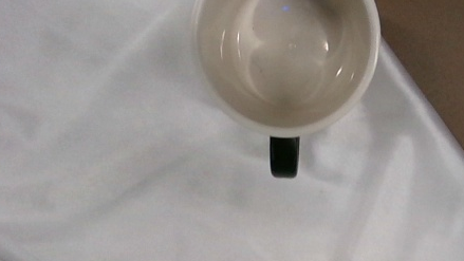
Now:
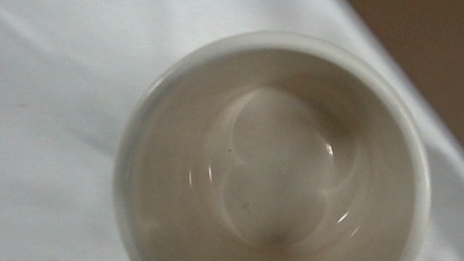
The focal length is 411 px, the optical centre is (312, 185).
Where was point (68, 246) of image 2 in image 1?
[19, 93]
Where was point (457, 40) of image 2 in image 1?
out of view
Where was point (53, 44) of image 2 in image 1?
out of view
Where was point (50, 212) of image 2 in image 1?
out of view
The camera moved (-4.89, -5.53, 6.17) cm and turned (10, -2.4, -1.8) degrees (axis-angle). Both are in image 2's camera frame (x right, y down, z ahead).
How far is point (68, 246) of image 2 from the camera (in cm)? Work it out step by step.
In image 1: (19, 93)
Lens distortion: small
With the camera's turn undone = (19, 93) rotated by (-10, 2.4, 1.8) degrees = (53, 159)
Shift in y = 159 - 246 = -87 px
Pixels from centre = 159 - 185 = -26 px
Depth = (focal length * move down - pixels from centre * move ahead) / shift = (411 * (-5.53) - (-26) * 6.17) / (-87) = (-2272.83 - (-160.42)) / (-87) = -2112.41 / (-87) = 24.3 cm
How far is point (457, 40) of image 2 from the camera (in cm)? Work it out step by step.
In image 1: out of view, so can't triangulate
Depth by eye: about 22.4 cm
